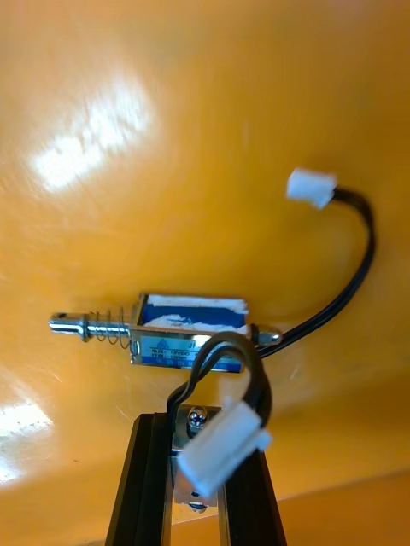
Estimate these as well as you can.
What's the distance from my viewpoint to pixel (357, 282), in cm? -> ~9.0 centimetres
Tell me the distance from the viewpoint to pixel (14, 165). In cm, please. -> ~8.1 centimetres
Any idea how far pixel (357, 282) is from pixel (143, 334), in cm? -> ~5.8 centimetres
